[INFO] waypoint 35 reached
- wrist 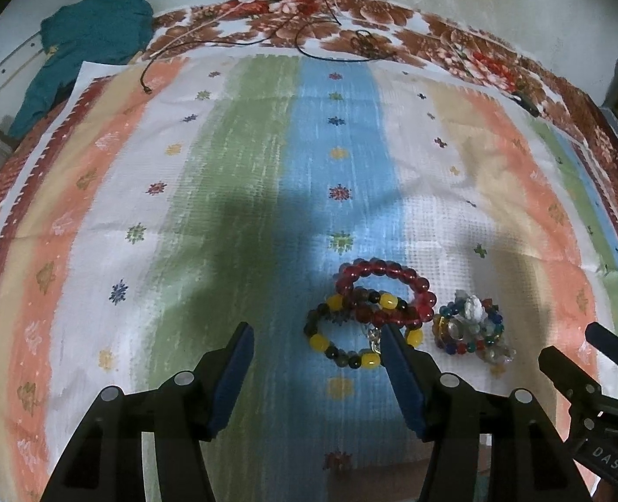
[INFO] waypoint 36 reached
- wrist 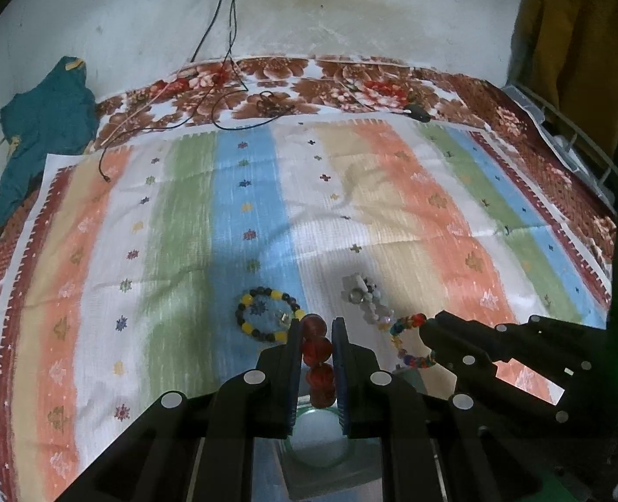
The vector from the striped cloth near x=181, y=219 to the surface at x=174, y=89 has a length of 0.57 m.
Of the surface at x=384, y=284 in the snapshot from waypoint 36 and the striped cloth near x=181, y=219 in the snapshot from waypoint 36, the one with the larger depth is the striped cloth near x=181, y=219 in the snapshot from waypoint 36.
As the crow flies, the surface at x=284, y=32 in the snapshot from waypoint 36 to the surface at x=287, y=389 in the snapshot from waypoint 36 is 0.96 m.
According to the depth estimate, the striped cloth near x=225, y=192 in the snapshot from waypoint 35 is 0.24 m from the camera.
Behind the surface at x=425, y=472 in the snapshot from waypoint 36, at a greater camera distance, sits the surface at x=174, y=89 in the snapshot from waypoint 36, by 0.61 m.
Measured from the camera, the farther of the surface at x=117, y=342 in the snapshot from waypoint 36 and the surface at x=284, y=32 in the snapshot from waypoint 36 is the surface at x=284, y=32 in the snapshot from waypoint 36.
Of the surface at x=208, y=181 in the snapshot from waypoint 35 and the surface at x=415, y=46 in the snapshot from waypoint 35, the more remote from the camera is the surface at x=415, y=46 in the snapshot from waypoint 35.
